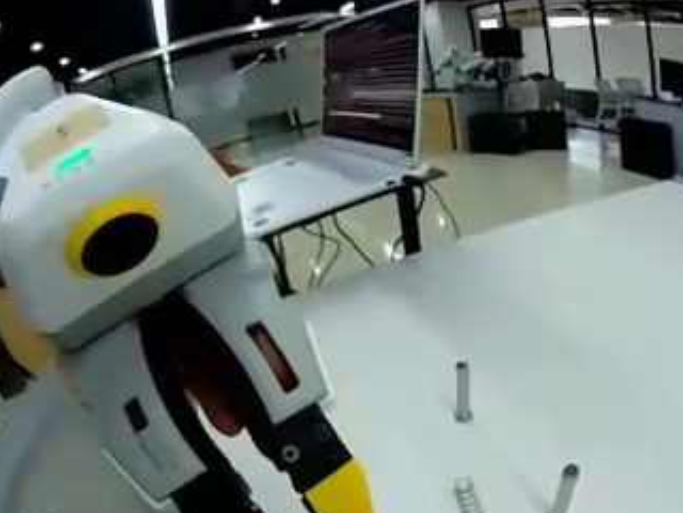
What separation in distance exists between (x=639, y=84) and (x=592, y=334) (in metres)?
5.66

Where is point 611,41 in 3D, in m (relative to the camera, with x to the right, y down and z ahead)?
(3.368, -2.906, 4.542)

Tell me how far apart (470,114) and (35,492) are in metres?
5.40

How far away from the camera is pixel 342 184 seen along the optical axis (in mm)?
623

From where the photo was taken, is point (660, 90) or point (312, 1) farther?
point (312, 1)

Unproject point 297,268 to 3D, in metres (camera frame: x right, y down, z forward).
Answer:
(-0.248, 0.065, 2.578)

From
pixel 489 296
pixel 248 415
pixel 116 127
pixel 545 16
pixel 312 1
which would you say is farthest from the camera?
pixel 312 1

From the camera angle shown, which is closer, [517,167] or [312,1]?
[517,167]

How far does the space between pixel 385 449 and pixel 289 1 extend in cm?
660.5

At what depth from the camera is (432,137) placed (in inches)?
206.28

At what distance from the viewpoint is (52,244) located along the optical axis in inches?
3.63

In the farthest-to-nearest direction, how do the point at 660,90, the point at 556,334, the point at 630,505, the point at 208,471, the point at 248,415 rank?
1. the point at 660,90
2. the point at 556,334
3. the point at 630,505
4. the point at 248,415
5. the point at 208,471

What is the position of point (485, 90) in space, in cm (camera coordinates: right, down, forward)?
(168.3, -201.4, 494.0)

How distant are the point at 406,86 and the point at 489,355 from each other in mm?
367

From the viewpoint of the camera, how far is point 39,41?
13.695 ft

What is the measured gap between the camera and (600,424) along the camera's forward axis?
32.7 cm

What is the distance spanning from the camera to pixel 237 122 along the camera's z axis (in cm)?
599.1

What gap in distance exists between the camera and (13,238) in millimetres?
87

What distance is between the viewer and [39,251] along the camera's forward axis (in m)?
0.09

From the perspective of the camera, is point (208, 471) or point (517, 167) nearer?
point (208, 471)

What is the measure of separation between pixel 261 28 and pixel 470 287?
20.283 feet

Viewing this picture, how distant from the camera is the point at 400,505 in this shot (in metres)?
0.30

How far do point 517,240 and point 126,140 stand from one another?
27.57 inches
